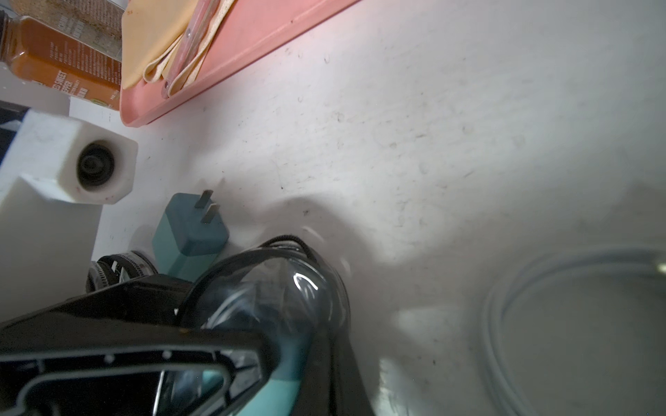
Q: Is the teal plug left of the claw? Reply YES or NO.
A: YES
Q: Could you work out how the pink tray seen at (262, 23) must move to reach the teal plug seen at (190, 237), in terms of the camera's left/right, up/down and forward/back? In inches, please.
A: Left 1.6 in, down 5.1 in, back 0.5 in
